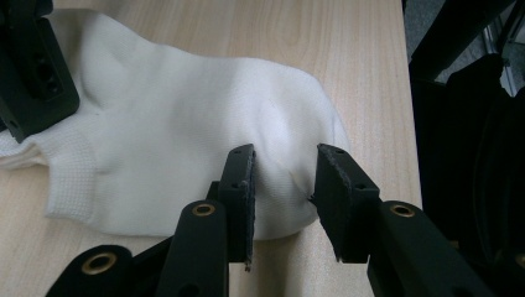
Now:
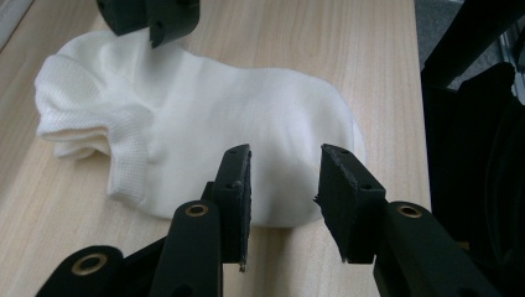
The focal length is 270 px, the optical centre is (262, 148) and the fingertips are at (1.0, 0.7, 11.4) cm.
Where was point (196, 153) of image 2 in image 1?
[157, 159]
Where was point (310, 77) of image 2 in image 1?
[288, 68]
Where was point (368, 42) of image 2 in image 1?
[352, 30]
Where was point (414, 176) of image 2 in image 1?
[403, 174]
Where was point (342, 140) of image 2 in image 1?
[323, 137]
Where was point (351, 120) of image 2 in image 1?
[333, 116]
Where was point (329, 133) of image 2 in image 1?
[308, 131]
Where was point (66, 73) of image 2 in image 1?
out of view
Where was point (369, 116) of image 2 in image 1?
[354, 110]
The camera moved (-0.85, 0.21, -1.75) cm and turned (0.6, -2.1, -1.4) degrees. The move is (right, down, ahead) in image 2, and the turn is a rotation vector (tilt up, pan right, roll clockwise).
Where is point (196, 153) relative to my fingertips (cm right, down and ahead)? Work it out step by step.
Match in image 1: (157, 159)
Lens distortion: small
Without the rotation = (157, 159) rotated by (-0.6, 2.1, 1.4) degrees = (168, 159)
Shift in x = 168 - 196 = -28 px
Pixels from centre = 168 - 262 = -94 px
Depth = (focal length · move right - pixels from centre · move ahead) / shift = (270 · (-0.85) - (-94) · (-1.75)) / (-28) = (-229.5 - 164.5) / (-28) = -394 / (-28) = 14.1 cm
Right of the camera = (x - centre x) · depth / focal length = (196 - 262) · 14.1 / 270 = -3.4 cm
Down from the camera = (y - centre y) · depth / focal length = (153 - 148) · 14.1 / 270 = 0.3 cm
Offset = (right, down, depth) - fingertips = (-3.4, 0.3, 14.1) - (1.0, 0.7, 11.4) = (-4.4, -0.4, 2.7) cm
If I closed now, would that point be between the fingertips? no
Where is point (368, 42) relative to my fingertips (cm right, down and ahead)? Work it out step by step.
Match in image 1: (352, 30)
Lens distortion: small
Without the rotation = (352, 30) rotated by (-0.6, 2.1, 1.4) degrees = (366, 34)
Shift in y = 34 - 42 = -8 px, too small to triangulate
Estimated depth ≈ 17.4 cm
Right of the camera = (x - centre x) · depth / focal length = (368 - 262) · 17.4 / 270 = 6.8 cm
Down from the camera = (y - centre y) · depth / focal length = (42 - 148) · 17.4 / 270 = -6.8 cm
Offset = (right, down, depth) - fingertips = (6.8, -6.8, 17.4) - (1.0, 0.7, 11.4) = (5.8, -7.5, 6.0) cm
If I closed now, would that point be between the fingertips? no
